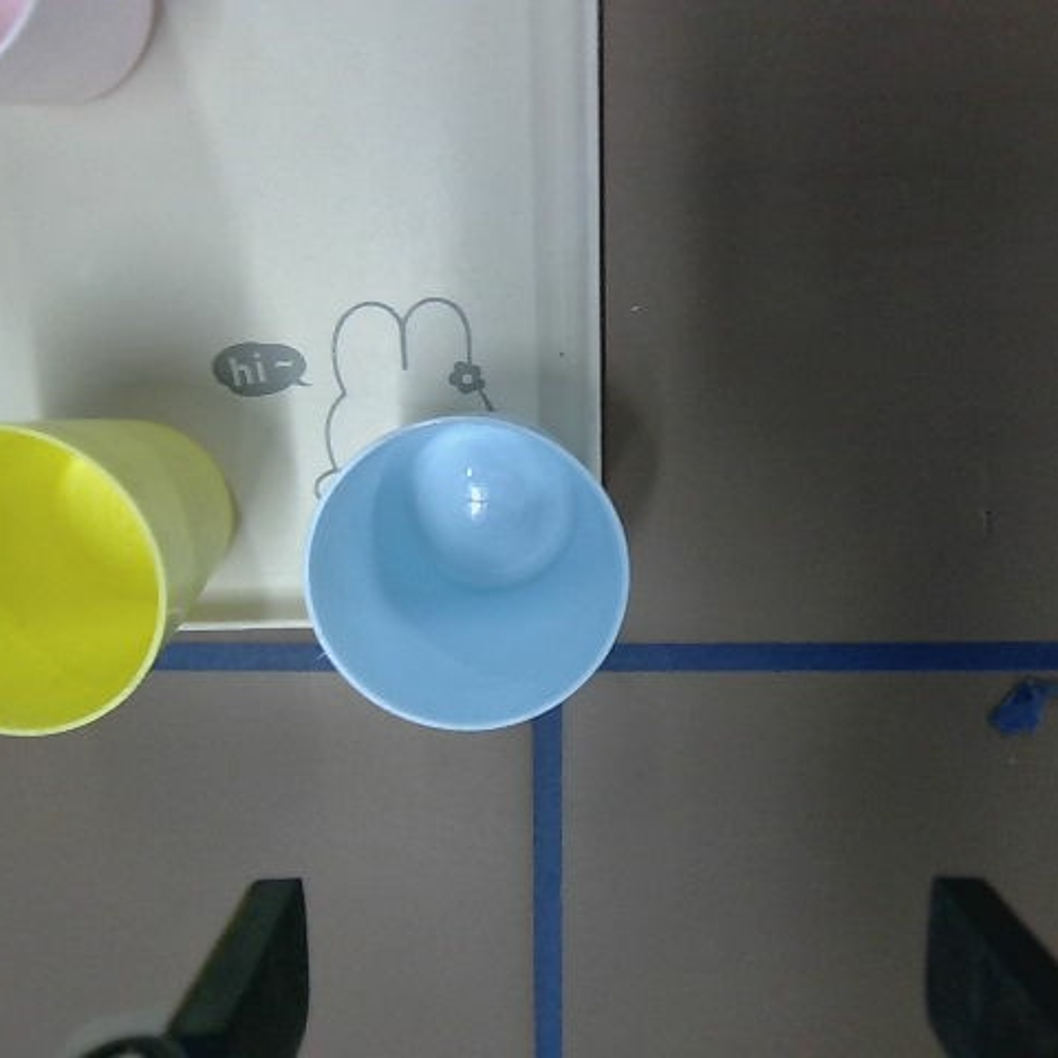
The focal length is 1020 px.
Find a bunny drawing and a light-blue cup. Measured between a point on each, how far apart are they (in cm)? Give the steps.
Bunny drawing: at (400, 375), depth ≈ 31.1 cm
Light-blue cup: at (470, 569), depth ≈ 32.0 cm
Gap across the image ≈ 6.3 cm
Depth gap = 32.0 - 31.1 = 0.9 cm
Straight-line distance = sqrt(gap across the image^2 + depth gap^2) = sqrt(6.3^2 + 0.9^2) = 6.4 cm
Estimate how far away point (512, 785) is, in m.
0.346
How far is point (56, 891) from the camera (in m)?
0.358
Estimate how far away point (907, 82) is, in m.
0.289
